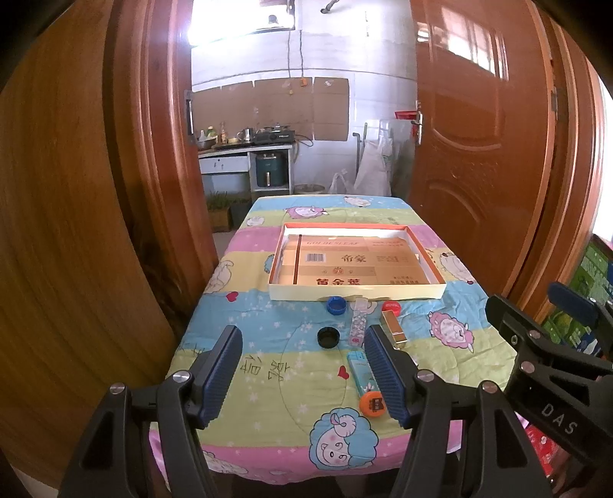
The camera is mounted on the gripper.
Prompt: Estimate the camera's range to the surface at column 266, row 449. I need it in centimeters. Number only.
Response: 18.7

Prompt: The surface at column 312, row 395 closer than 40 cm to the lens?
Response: Yes.

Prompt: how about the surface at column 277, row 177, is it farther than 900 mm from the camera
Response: Yes.

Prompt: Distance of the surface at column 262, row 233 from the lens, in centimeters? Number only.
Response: 57.5

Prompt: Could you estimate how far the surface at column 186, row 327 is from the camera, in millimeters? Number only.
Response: 343

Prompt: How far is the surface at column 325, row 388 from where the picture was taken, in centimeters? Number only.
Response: 24.9

